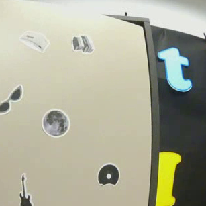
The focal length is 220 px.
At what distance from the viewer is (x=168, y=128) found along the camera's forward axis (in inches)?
43.18

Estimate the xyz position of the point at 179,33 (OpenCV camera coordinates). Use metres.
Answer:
(0.468, -0.496, 1.230)

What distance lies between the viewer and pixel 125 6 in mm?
1220

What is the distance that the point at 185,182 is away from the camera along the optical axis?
1040mm

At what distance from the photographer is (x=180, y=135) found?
43.06 inches

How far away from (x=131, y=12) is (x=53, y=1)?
458mm

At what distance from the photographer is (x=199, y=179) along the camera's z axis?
3.453 ft

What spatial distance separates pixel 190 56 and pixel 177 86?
262 mm

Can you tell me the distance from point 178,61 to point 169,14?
0.394 m

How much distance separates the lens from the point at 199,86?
117.6 cm

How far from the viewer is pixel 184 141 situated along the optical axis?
108.8 centimetres

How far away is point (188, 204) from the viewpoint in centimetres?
101.4

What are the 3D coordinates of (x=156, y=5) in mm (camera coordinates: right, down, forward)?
(353, -738, 1269)
